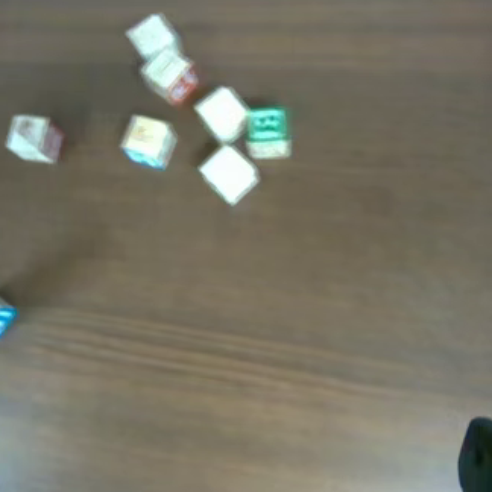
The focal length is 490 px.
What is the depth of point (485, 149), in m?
0.40
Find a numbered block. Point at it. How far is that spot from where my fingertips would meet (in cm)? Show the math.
Where the fingertips would meet: at (220, 442), depth ~ 9.5 cm
Numbered block: at (35, 138), depth ~ 42.5 cm
Forward = object depth - fingertip depth = 42.5 - 9.5 = 33.0 cm
Right of the fingertips ~ -16.1 cm
Down from the fingertips ~ -14.1 cm
Total distance = sqrt(forward**2 + right**2 + down**2) = sqrt(33.0**2 + (-16.1)**2 + (-14.1)**2) = 39.3 cm
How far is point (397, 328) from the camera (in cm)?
38.2
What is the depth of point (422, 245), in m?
0.39
